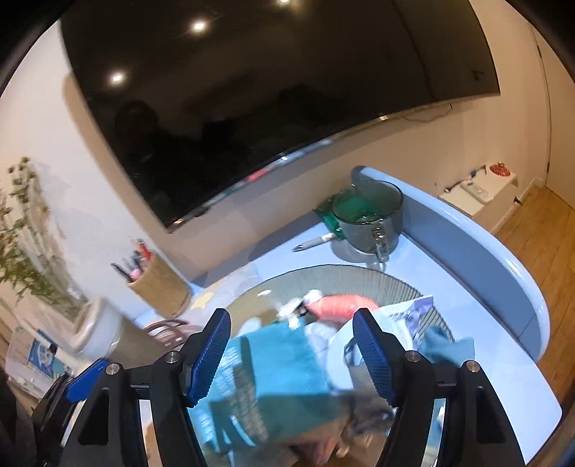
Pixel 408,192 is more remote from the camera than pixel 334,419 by 14.7 cm.
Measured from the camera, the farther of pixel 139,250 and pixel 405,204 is pixel 139,250.
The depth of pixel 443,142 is 47.2 cm.
